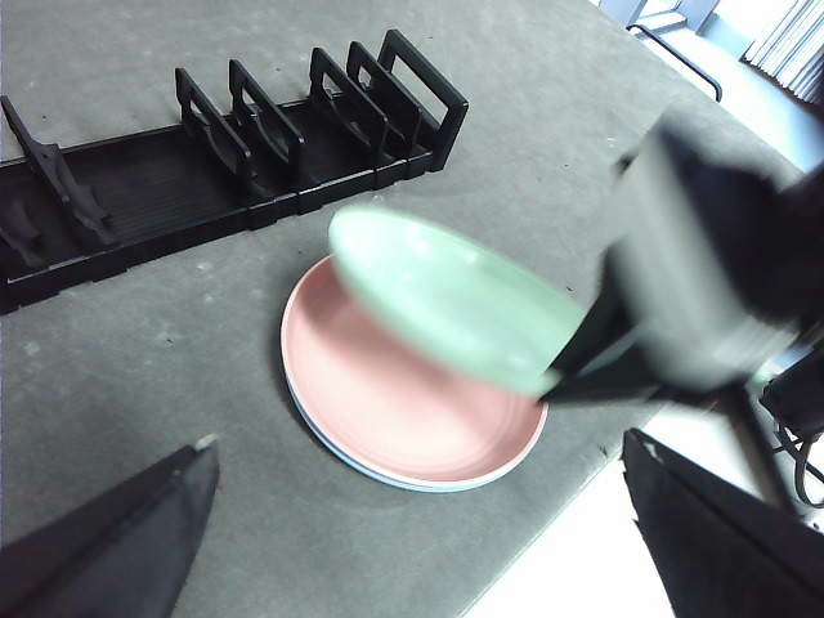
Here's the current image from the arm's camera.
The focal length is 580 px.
### Depth to the black dish rack located at (232,143), please. Give it in millimeters. Roughly is fine.
Roughly 433 millimeters.

### Where does the black dish rack located at (232,143) sit laterally compared with the fingertips (millimeters)? Roughly is fine.
141 millimeters to the left or so.

